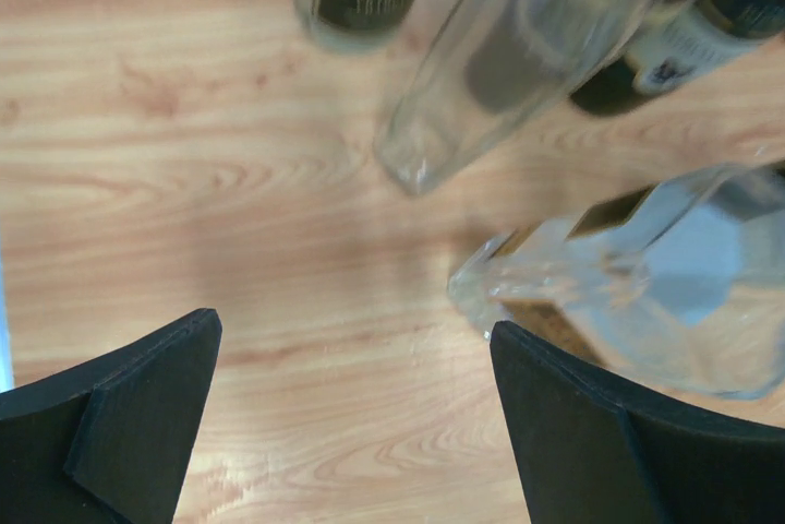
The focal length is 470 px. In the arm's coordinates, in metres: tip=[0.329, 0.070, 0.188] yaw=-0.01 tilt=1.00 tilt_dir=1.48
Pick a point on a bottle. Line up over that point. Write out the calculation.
Bottle: at (722, 27)
Where the gripper would land: (321, 325)
Gap right in the picture ≈ 0.199 m
Gap up in the picture ≈ 0.160 m
Picture right, in the arm's axes = (cos(yaw), sin(yaw)) = (cos(-0.01), sin(-0.01)) = (1.000, -0.010)
Picture up, in the arm's axes = (-sin(yaw), cos(yaw)) = (0.010, 1.000)
Move = gap right × picture right + gap up × picture up = 0.199 × (1.000, -0.010) + 0.160 × (0.010, 1.000) = (0.201, 0.158) m
Goal = tip + move = (0.329, 0.070) + (0.201, 0.158) = (0.530, 0.228) m
Distance to move = √(0.201² + 0.158²) = 0.256 m
Already lined up (within 0.02 m)? 0.256 ≥ 0.02, so no
